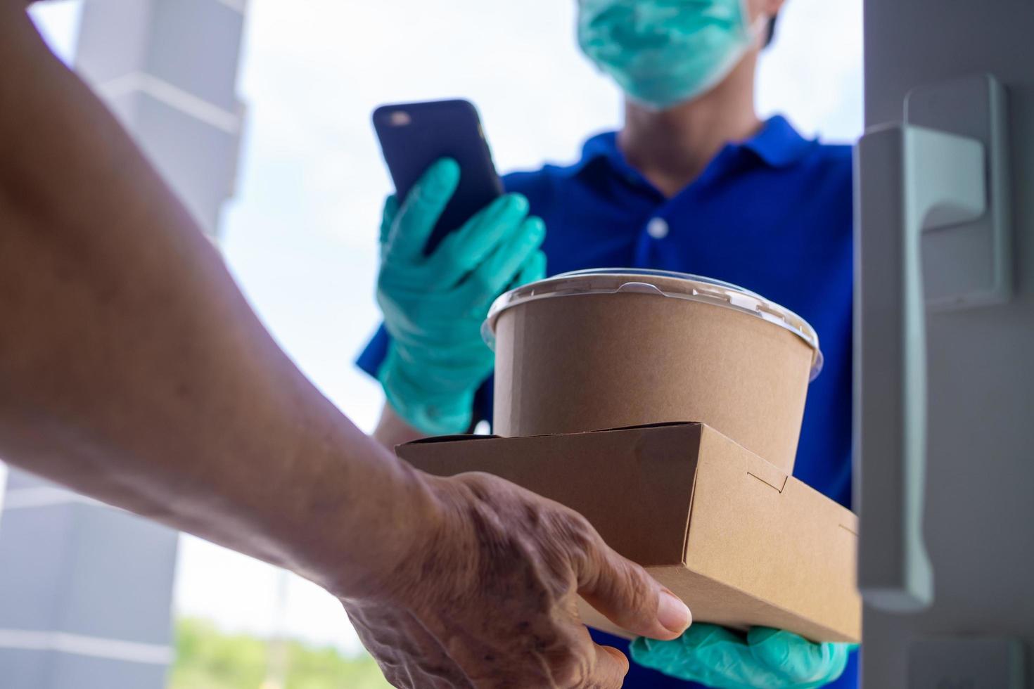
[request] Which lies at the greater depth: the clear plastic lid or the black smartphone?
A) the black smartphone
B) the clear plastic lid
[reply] A
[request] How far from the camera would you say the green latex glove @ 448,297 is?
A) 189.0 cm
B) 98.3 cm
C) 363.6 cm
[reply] B
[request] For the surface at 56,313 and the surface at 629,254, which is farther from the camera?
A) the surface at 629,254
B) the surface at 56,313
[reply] A
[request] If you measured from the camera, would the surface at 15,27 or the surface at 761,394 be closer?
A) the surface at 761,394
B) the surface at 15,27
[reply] B
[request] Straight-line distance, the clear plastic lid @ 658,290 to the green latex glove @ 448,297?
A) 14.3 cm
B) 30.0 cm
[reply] B
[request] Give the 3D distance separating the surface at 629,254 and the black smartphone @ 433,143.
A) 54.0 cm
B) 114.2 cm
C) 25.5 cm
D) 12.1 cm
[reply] C
